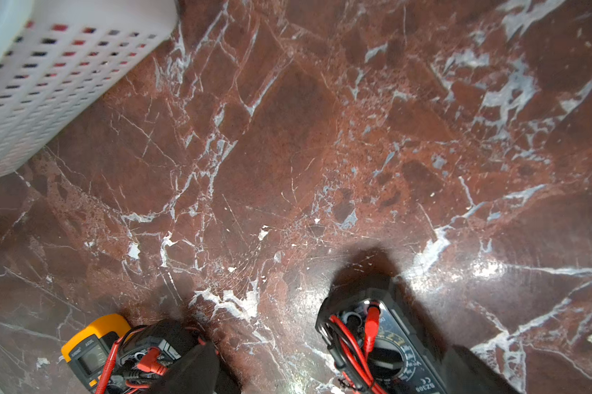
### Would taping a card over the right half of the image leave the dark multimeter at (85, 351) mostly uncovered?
yes

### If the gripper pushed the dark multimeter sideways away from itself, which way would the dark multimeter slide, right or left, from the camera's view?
left

